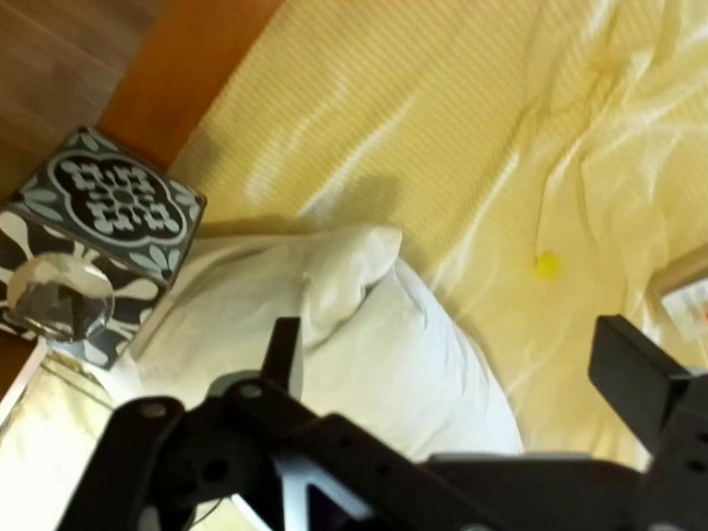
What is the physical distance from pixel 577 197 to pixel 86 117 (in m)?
1.343

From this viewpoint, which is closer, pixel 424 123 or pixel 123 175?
pixel 123 175

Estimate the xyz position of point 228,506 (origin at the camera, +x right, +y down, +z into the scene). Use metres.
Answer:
(-0.243, 0.467, 1.045)

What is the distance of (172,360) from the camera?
0.514 metres

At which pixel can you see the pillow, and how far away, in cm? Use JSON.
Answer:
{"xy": [390, 361], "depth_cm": 52.7}

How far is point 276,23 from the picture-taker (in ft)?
1.619

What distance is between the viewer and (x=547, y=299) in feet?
2.279

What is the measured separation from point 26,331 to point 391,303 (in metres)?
0.305

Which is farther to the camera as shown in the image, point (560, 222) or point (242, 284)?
point (560, 222)

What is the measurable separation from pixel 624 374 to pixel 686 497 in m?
0.069

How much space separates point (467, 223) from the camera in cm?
62.5

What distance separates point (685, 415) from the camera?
100 millimetres

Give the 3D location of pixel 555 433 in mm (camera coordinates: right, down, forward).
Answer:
(342, 285, 921)

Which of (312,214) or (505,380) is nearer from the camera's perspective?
(312,214)

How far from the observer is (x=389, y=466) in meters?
0.085

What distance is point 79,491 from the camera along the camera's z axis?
3.37 inches

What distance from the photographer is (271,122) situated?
1.806ft

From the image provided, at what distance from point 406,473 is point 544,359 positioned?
71.7 cm
